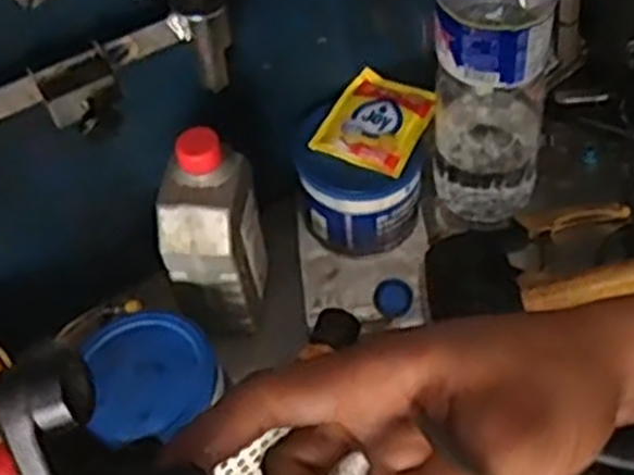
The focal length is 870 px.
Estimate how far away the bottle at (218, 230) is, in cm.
64.1
